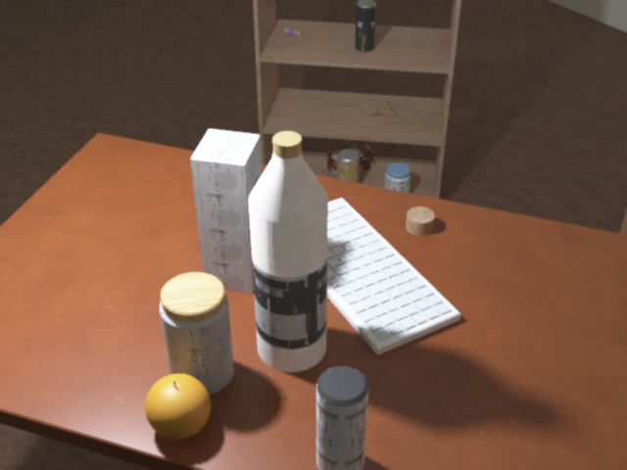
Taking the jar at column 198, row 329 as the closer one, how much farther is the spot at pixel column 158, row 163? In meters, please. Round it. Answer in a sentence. From the camera, the spot at pixel column 158, row 163 is more distant than the jar at column 198, row 329 by 0.47 metres.
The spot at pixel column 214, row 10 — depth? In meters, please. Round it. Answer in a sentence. The spot at pixel column 214, row 10 has a depth from the camera of 3.64 metres.
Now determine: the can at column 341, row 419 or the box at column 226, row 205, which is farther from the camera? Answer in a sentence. Checking the can at column 341, row 419 against the box at column 226, row 205, the farther from the camera turns out to be the box.
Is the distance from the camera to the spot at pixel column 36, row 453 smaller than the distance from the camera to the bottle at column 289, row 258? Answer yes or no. No.
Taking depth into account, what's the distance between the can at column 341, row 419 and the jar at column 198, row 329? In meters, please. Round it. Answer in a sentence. The can at column 341, row 419 and the jar at column 198, row 329 are 0.20 metres apart.
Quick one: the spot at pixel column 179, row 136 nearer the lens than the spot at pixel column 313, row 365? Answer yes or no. No.
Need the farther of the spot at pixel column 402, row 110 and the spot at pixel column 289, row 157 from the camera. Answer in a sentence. Measured from the camera, the farther of the spot at pixel column 402, row 110 and the spot at pixel column 289, row 157 is the spot at pixel column 402, row 110.
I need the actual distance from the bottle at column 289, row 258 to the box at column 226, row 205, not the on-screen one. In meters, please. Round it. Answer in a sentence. The Euclidean distance from the bottle at column 289, row 258 to the box at column 226, row 205 measures 0.18 metres.
